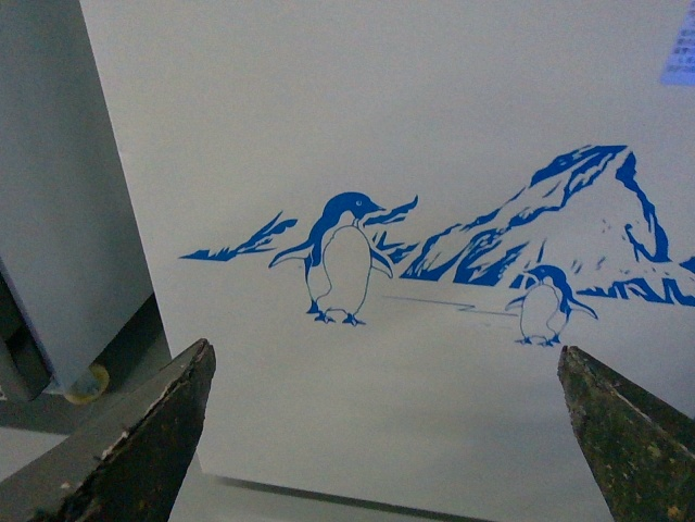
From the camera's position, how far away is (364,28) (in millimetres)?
254

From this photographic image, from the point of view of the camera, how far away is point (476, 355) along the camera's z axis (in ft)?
1.177

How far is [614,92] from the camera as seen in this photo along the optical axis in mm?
251

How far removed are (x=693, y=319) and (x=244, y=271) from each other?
343 millimetres

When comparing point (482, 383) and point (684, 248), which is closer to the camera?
point (684, 248)

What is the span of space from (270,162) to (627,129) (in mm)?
228

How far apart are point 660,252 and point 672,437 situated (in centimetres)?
28.2

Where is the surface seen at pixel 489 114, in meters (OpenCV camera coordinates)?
(0.088, -0.094, 0.267)

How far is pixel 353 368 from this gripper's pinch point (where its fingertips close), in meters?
0.293

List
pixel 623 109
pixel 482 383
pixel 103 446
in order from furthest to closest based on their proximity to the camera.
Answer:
1. pixel 482 383
2. pixel 623 109
3. pixel 103 446

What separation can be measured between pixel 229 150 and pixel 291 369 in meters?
0.201

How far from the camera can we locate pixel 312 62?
10.54 inches

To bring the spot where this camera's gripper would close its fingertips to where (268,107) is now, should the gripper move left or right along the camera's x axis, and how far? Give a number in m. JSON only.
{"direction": "left", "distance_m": 0.061}

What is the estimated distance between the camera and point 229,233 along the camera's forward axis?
0.339m

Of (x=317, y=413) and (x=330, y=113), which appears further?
(x=317, y=413)

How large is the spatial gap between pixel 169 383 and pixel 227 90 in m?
0.250

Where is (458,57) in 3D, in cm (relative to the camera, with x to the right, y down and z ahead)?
(6.6, -12.4, 25.4)

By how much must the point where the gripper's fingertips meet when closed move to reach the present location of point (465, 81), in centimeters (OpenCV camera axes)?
(6.2, -13.3, 15.8)

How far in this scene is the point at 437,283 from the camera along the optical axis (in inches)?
13.04

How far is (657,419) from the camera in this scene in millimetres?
73

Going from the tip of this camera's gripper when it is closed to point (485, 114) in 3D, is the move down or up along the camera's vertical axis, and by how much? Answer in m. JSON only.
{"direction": "up", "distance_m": 0.116}

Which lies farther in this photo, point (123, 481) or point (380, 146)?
point (380, 146)

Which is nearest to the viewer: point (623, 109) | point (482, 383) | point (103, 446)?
point (103, 446)

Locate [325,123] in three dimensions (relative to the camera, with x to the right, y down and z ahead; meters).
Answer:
(-0.014, -0.095, 0.285)

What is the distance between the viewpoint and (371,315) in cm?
35.5

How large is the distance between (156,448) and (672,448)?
0.086 meters

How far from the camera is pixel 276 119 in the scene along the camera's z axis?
0.289 metres
